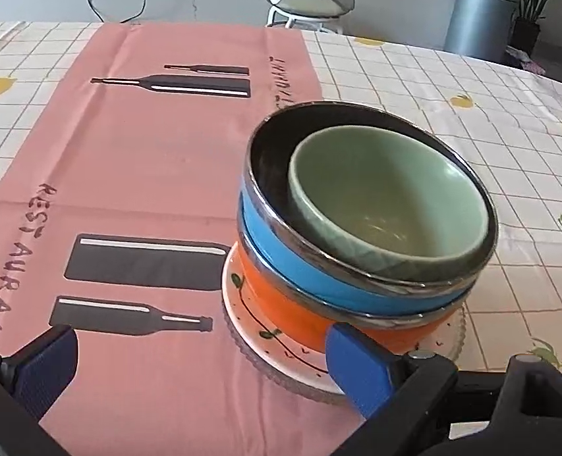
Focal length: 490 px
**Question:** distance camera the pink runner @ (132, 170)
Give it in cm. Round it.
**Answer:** 39 cm

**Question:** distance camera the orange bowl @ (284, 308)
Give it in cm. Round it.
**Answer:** 21 cm

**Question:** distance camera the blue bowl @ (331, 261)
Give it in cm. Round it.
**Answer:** 18 cm

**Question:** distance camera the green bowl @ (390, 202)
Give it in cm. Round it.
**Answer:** 25 cm

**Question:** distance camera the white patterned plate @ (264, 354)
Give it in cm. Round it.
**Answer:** 25 cm

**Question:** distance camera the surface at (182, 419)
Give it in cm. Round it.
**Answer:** 24 cm

